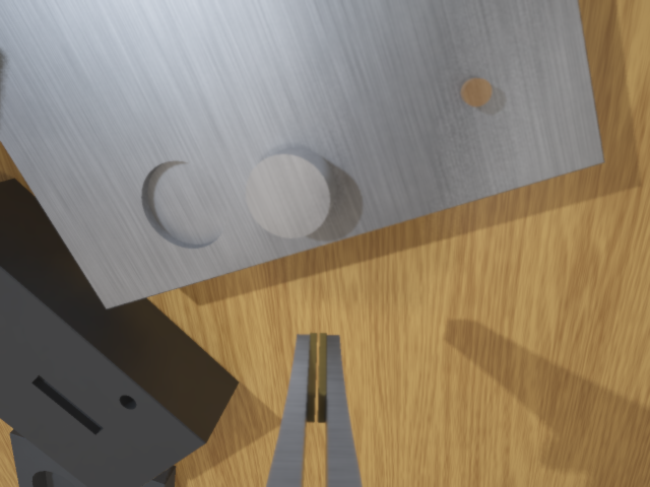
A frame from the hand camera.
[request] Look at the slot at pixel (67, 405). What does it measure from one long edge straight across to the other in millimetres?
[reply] 8
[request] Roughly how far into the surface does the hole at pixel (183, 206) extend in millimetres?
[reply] 4
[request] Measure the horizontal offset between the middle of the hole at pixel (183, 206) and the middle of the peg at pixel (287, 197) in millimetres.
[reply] 44
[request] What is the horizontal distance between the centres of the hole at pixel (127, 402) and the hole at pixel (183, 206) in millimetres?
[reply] 105
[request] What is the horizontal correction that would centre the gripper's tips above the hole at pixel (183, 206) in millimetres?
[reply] 64
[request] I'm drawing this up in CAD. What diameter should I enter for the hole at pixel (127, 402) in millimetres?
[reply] 9
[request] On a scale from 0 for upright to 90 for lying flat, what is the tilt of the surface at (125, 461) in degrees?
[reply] 90
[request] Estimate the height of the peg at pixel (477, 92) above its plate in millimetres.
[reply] 7
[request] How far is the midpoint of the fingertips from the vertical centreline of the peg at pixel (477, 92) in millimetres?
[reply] 81
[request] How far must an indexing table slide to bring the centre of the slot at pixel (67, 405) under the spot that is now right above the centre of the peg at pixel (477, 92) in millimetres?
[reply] 225
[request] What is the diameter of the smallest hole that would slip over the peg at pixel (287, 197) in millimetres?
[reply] 27
